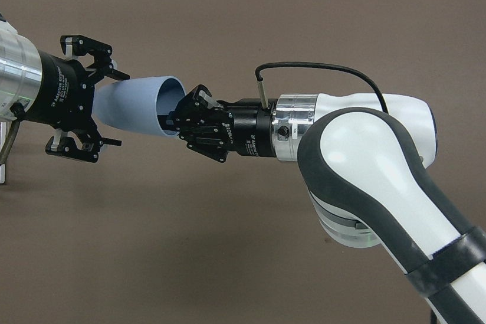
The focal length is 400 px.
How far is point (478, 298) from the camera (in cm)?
28.6
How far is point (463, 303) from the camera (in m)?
0.29
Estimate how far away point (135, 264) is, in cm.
83.3
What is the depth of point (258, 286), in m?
0.83
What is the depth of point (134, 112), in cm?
50.2
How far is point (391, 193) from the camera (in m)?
0.32
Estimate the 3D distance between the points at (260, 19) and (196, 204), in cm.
42.4
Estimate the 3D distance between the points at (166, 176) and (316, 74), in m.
0.39
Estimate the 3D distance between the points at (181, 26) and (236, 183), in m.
0.36
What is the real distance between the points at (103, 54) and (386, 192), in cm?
38.3
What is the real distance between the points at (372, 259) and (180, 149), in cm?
46.5
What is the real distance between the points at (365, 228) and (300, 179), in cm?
45.4
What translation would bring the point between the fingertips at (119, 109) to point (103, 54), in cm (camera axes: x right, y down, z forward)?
-0.2, -6.5, -5.3
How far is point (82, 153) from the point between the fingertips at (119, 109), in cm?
9.9
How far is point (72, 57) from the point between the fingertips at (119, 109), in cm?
10.8
